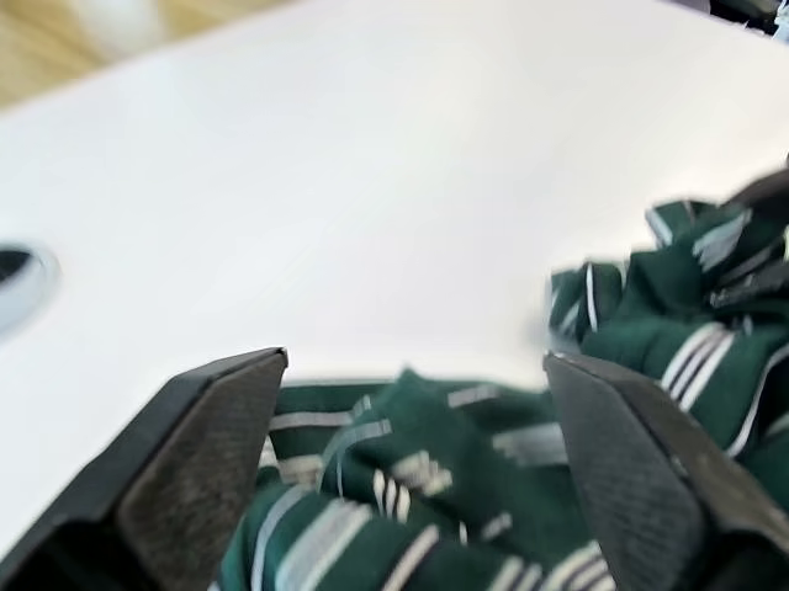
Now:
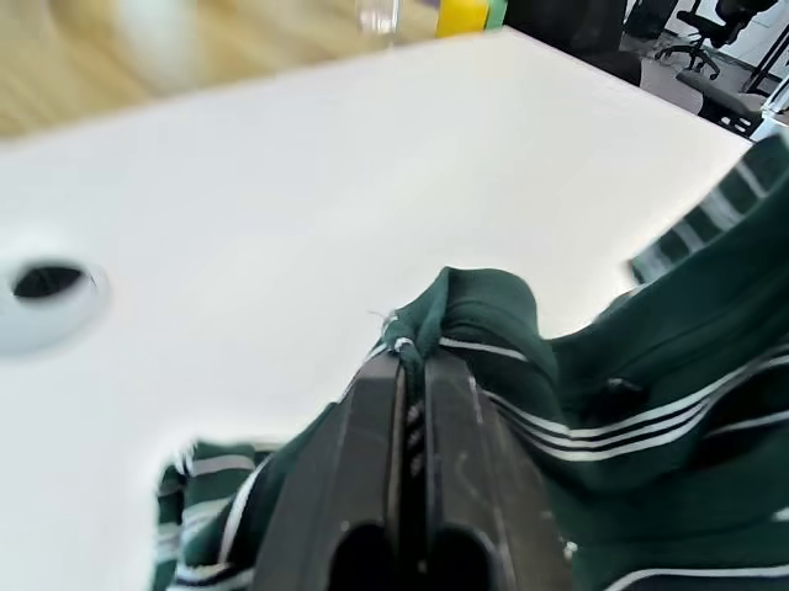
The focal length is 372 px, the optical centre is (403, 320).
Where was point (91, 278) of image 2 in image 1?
[39, 259]
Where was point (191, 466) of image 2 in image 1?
hidden
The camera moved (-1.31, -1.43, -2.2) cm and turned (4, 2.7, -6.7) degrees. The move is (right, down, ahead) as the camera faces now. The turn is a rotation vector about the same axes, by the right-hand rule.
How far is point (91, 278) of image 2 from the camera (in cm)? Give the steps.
Match in image 1: (39, 259)
Lens distortion: small
Corrected for the turn = (39, 259) rotated by (-4, -2.7, 6.7) degrees = (17, 239)
Parallax in x = 17 − 91 = -74 px
Pixels from centre = 17 − 403 = -386 px
Depth = (focal length × move right − pixels from centre × move ahead) ÷ parallax = (372 × (-1.31) − (-386) × (-2.2)) ÷ (-74) = (-487.32 − 849.2) ÷ (-74) = -1336.52 ÷ (-74) = 18.1 cm
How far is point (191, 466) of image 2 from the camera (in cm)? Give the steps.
Match in image 1: hidden, so can't triangulate
Depth by eye ≈ 12.3 cm
